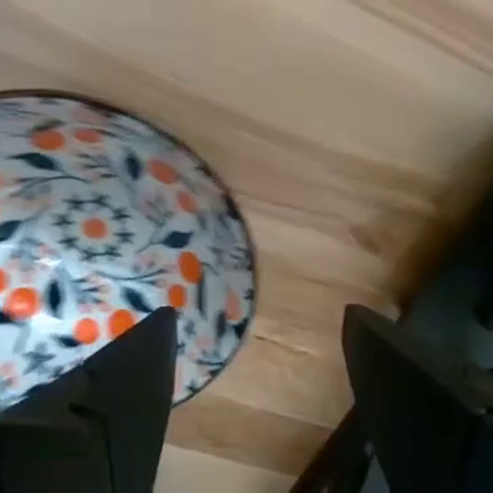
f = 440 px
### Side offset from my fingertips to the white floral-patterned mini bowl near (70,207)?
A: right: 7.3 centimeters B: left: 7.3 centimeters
B

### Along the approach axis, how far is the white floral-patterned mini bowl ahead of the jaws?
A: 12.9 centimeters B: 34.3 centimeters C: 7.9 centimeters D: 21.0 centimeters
C

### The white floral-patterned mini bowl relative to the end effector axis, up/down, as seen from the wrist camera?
Up: 0.8 centimeters

